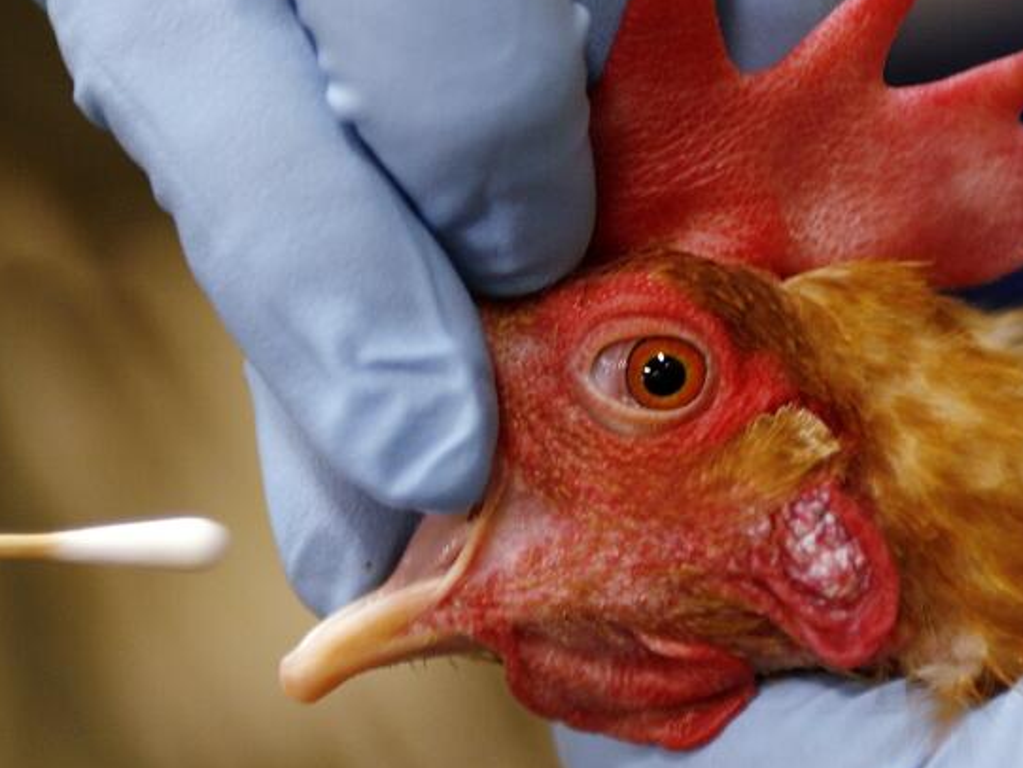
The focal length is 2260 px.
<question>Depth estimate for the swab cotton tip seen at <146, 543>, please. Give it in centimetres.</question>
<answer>21.8 centimetres.</answer>
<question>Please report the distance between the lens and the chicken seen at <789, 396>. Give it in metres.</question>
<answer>0.230 metres.</answer>
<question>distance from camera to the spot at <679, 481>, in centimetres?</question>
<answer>22.9 centimetres.</answer>
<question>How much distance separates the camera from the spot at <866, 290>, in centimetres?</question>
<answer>23.9 centimetres.</answer>
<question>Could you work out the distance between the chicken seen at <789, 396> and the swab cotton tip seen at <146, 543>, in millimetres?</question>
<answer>66 millimetres.</answer>
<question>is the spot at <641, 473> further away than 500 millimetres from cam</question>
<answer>No.</answer>
